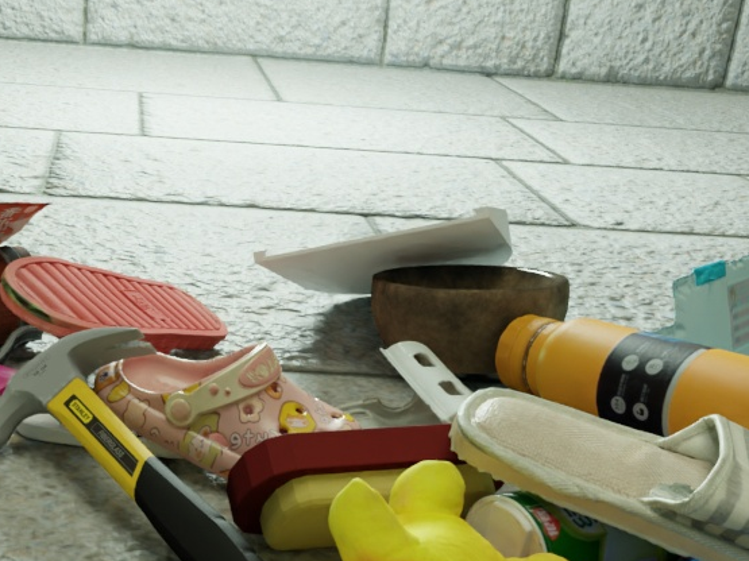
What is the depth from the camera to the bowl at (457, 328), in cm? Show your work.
Opposite edges: (372, 313), (566, 313)
Physical span across the view ~ 16.2 cm
Apparent span = 566 - 372 = 194 px
Focal length ~ 1240 px
Depth = focal length * physical span / apparent span = 1240 * 16.2 / 194 = 103.5 cm
